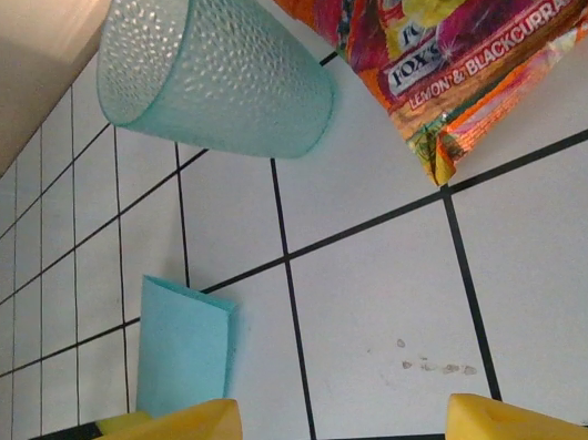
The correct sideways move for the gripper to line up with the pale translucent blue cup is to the left.
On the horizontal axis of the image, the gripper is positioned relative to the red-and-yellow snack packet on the left.
